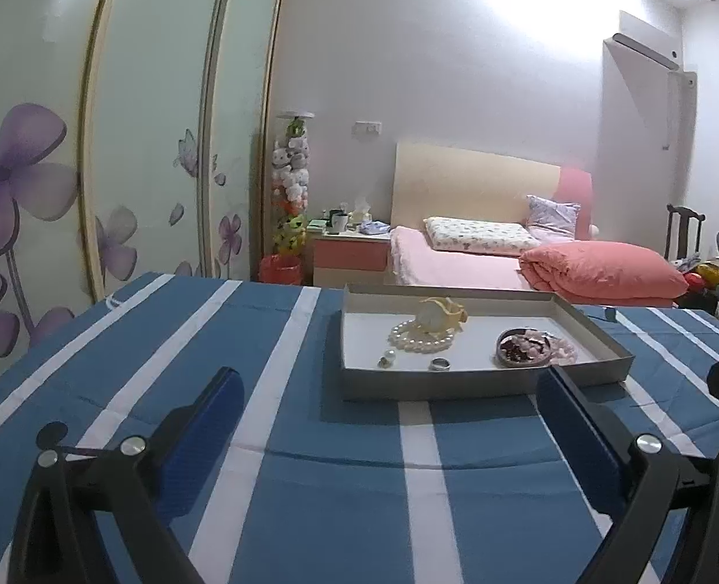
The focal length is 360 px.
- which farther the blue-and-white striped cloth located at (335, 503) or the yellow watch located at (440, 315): yellow watch
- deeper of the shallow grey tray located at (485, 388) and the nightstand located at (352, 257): nightstand
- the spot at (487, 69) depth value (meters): 1.95
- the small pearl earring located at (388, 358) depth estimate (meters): 0.36
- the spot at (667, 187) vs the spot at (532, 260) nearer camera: spot at (532, 260)
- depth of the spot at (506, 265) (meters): 1.72
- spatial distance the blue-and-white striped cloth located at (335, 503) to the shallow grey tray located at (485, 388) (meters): 0.17
